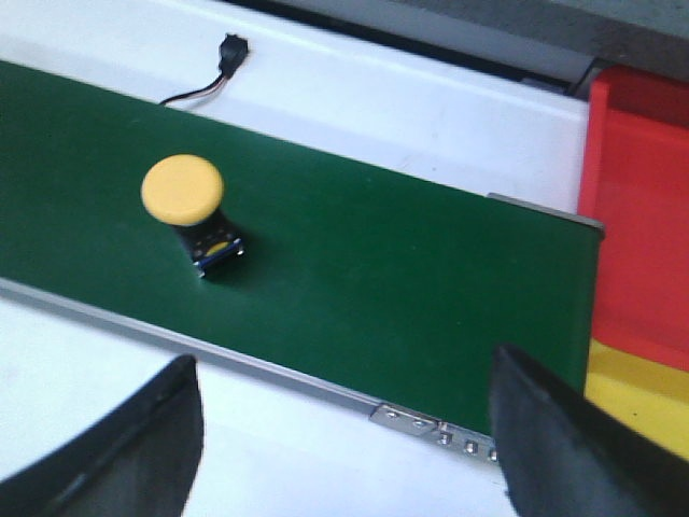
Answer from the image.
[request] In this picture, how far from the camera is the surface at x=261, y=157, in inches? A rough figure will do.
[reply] 14 in.
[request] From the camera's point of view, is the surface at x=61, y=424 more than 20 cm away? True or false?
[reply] True.
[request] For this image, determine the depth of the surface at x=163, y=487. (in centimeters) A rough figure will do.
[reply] 9 cm.
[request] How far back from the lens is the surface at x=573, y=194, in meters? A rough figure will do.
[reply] 0.43 m.
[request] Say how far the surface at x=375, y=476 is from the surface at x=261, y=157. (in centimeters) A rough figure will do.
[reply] 22 cm.
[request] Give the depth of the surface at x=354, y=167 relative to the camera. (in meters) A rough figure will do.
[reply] 0.35 m.
